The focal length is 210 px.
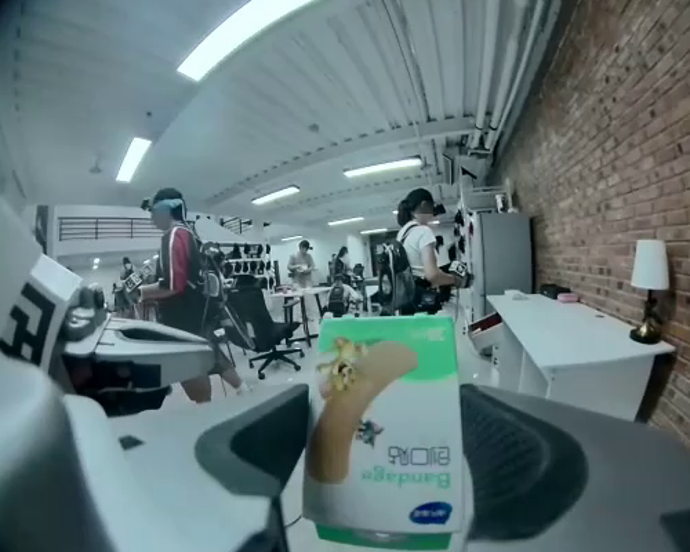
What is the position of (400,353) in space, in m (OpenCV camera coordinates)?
(0.023, 0.033, 0.083)

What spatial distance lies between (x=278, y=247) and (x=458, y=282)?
4.75 m

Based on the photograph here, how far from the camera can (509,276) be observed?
5.567ft

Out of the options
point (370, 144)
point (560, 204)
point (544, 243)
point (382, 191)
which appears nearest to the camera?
point (560, 204)

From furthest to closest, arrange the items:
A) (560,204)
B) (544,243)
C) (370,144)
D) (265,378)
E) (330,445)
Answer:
(370,144), (265,378), (544,243), (560,204), (330,445)

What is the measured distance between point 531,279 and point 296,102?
10.519 feet

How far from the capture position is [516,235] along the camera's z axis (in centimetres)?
162.9

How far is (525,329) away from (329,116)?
2.97m

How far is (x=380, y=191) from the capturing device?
420.6cm

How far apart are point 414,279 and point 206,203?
5.49 meters

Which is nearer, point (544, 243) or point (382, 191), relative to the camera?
point (544, 243)

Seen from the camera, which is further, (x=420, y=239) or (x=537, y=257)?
(x=537, y=257)

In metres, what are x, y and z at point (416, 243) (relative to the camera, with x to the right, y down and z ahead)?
(0.394, -0.186, 1.117)

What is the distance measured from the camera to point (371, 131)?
105.01 inches

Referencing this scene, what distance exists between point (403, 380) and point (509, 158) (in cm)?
315.7

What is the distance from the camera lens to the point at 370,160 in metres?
3.47

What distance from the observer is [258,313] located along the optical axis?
208.8cm

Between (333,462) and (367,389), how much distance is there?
35 millimetres

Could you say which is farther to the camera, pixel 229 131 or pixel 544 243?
pixel 229 131

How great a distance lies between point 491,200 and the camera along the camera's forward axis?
2138 mm

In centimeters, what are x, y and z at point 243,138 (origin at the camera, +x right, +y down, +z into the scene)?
(-147.9, -192.5, 261.1)

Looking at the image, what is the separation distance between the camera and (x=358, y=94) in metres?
1.93

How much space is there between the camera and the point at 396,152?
3191mm
